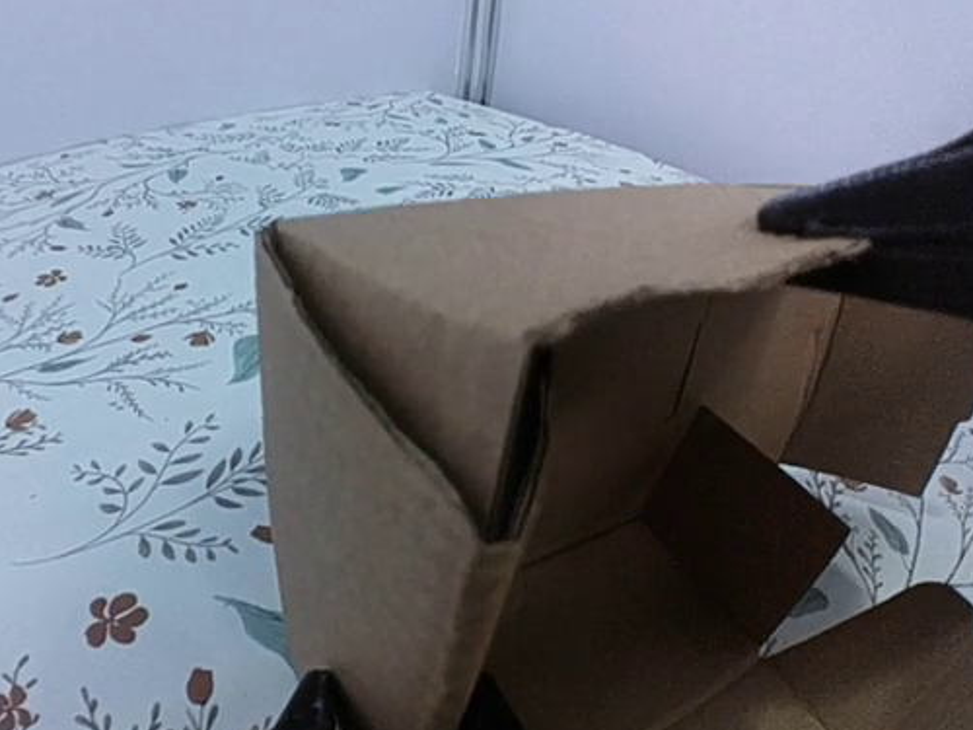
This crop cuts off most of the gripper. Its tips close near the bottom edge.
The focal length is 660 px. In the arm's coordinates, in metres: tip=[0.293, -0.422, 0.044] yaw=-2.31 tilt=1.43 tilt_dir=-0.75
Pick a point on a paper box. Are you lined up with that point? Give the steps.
Paper box: at (469, 497)
Going straight down, the gripper lands at: (399, 703)
Gap right in the picture ≈ 0.002 m
Gap up in the picture ≈ -0.011 m, after correcting for the viewing angle (in raw pixels, the point is above the landing spot)
Picture right, in the arm's axes = (cos(yaw), sin(yaw)) = (cos(-2.31), sin(-2.31)) = (-0.674, -0.739)
Picture up, in the arm's axes = (-sin(yaw), cos(yaw)) = (0.739, -0.674)
Move = gap right * picture right + gap up * picture up = 0.002 * (-0.674, -0.739) + (-0.011) * (0.739, -0.674) = (-0.009, 0.006) m
Goal = tip + move = (0.293, -0.422) + (-0.009, 0.006) = (0.284, -0.416) m
Length of the move = sqrt((-0.009)^2 + 0.006^2) = 0.011 m
Lined up (within 0.02 m)? 0.011 < 0.02, so yes
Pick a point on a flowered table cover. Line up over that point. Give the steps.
Flowered table cover: at (34, 637)
Going straight down, the gripper lands at: (399, 703)
Gap right in the picture ≈ -0.086 m
Gap up in the picture ≈ 0.029 m
Picture right, in the arm's axes = (cos(yaw), sin(yaw)) = (cos(-2.31), sin(-2.31)) = (-0.674, -0.739)
Picture up, in the arm's axes = (-sin(yaw), cos(yaw)) = (0.739, -0.674)
Move = gap right * picture right + gap up * picture up = -0.086 * (-0.674, -0.739) + 0.029 * (0.739, -0.674) = (0.079, 0.044) m
Goal = tip + move = (0.293, -0.422) + (0.079, 0.044) = (0.372, -0.378) m
Length of the move = sqrt(0.079^2 + 0.044^2) = 0.090 m
Already lined up (within 0.02 m)? 0.090 >= 0.02, so no
